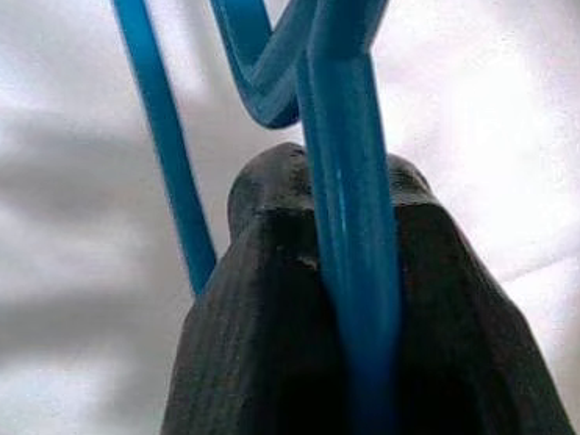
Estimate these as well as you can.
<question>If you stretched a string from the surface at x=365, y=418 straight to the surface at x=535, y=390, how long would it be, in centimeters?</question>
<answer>1.6</answer>
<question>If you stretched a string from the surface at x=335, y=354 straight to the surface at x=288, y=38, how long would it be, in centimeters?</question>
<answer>3.5</answer>
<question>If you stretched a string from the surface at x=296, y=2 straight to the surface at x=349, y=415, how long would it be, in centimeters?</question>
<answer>4.3</answer>
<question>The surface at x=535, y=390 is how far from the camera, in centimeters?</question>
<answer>6.1</answer>
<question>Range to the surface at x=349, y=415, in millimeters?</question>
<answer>64</answer>
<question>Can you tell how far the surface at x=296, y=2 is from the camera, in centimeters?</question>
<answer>6.7</answer>
